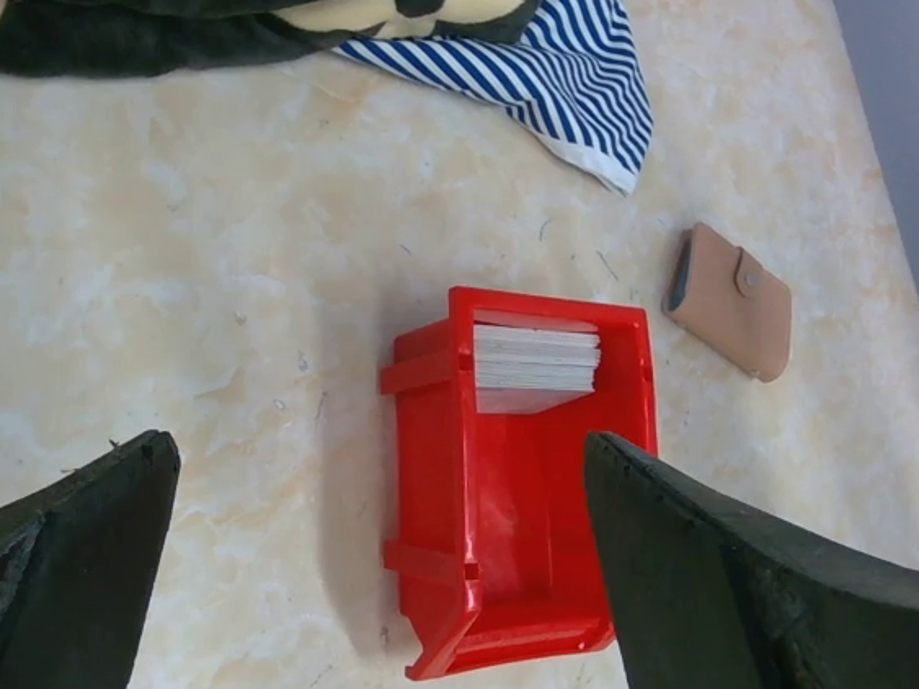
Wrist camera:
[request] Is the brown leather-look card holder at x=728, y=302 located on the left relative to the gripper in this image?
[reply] no
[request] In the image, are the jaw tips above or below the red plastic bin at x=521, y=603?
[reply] above
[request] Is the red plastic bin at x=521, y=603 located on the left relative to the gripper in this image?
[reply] no
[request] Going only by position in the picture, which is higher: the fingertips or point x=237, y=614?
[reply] the fingertips
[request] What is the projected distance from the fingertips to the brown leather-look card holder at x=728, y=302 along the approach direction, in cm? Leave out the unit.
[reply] 26.1
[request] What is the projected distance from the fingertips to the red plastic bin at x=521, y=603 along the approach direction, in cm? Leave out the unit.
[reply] 6.6
